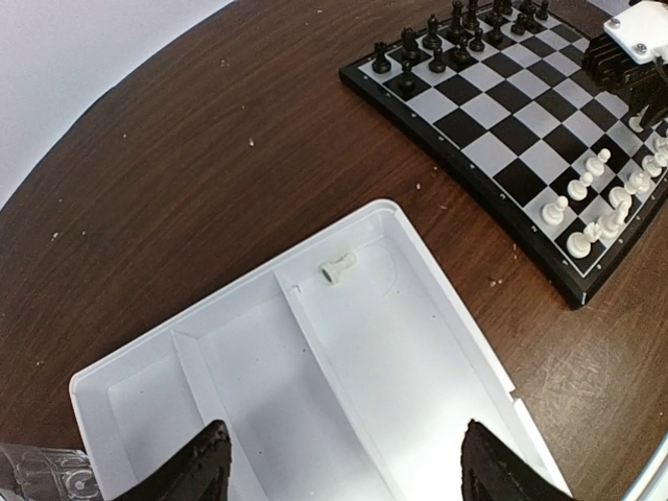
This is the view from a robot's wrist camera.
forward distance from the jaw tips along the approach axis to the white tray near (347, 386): 9.6 cm
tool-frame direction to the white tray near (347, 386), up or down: down
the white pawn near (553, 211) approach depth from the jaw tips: 14.2 cm
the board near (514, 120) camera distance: 24.7 cm
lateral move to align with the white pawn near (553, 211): 14.0 cm right
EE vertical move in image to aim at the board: up
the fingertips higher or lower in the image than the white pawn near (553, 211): lower
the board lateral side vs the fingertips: right
